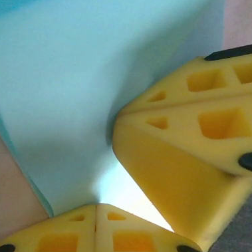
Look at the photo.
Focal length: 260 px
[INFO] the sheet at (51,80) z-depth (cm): 6.1
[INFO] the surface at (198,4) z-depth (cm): 9.5
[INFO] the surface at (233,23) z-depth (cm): 11.9
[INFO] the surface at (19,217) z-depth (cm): 7.0
